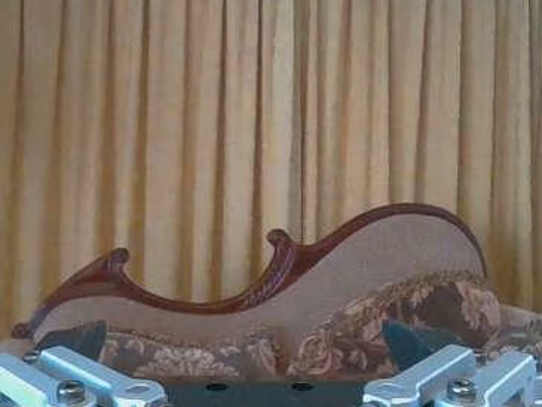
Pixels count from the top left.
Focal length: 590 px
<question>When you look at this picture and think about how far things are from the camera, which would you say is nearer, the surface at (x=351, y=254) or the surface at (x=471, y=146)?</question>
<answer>the surface at (x=351, y=254)</answer>
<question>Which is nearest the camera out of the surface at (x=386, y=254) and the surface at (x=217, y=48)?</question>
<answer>the surface at (x=386, y=254)</answer>
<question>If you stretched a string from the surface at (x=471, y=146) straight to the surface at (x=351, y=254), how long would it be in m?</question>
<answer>1.1 m</answer>
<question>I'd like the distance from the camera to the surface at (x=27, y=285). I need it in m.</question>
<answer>2.4 m</answer>
